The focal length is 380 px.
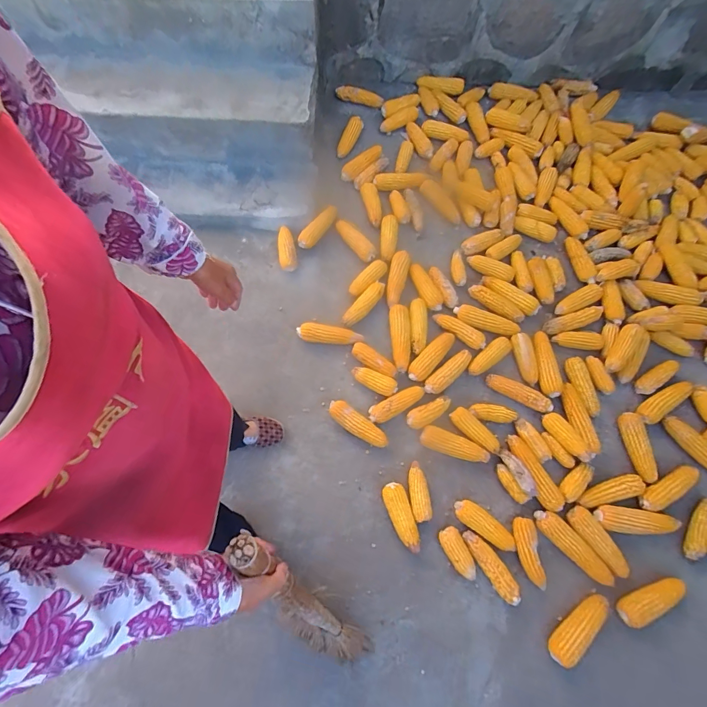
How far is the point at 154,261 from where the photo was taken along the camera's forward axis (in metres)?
0.489

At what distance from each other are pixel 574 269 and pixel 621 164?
0.633 meters

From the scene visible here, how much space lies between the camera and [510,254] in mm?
1436

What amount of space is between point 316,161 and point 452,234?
72.4 centimetres

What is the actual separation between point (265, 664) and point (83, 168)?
1.102 m

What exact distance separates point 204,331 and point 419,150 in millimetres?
1165

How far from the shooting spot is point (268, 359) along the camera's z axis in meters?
1.245

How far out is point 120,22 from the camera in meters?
1.337

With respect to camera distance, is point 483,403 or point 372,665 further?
point 483,403

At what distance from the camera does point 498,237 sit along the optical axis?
1.421m

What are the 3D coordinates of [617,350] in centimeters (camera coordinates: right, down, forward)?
(82.5, -1.0, 119.4)

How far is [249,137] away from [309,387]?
37.78 inches

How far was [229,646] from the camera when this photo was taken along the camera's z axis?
3.101ft

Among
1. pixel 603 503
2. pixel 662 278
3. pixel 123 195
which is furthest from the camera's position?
pixel 662 278

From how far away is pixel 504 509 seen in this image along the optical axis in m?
1.082

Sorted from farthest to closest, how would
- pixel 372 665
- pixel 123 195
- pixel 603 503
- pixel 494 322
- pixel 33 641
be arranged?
pixel 494 322
pixel 603 503
pixel 372 665
pixel 123 195
pixel 33 641

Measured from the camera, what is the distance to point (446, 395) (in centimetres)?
117.4

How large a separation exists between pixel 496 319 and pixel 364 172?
31.75 inches

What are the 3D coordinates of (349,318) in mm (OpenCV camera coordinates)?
(-12, -117, 1261)

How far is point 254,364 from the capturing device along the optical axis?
124.2 cm

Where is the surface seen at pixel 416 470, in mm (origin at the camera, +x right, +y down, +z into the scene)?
(180, 335, 1091)

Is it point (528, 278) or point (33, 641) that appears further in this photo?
point (528, 278)

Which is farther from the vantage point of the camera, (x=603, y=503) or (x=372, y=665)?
(x=603, y=503)
